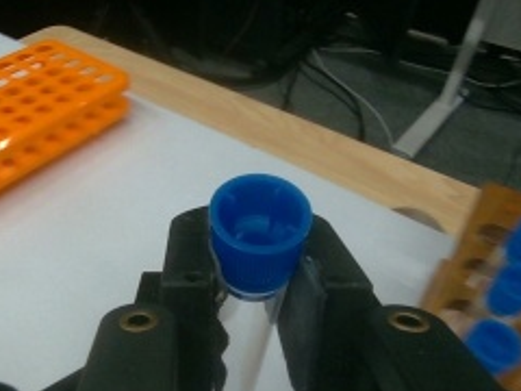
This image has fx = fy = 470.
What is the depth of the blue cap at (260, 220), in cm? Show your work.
Physical span ~ 2.2 cm
Endpoints: (260, 174), (260, 294)
Span in the image = 294 - 174 = 120 px
Depth = focal length * physical span / span in the image = 470 * 2.2 / 120 = 8.6 cm
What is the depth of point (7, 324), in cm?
30.4
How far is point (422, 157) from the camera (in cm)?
143.1
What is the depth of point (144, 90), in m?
0.544
